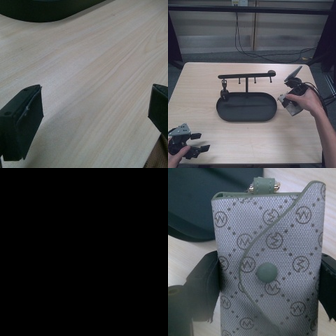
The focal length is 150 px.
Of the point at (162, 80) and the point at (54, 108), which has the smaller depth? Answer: point at (54, 108)
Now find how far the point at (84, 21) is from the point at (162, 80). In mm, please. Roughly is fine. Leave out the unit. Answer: 135
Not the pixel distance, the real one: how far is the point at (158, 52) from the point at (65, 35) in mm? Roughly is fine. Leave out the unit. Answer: 142
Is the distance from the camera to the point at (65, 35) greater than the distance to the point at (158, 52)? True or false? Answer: False.
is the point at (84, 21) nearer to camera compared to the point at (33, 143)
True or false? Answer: False.
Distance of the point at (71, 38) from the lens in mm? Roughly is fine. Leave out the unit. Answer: 193
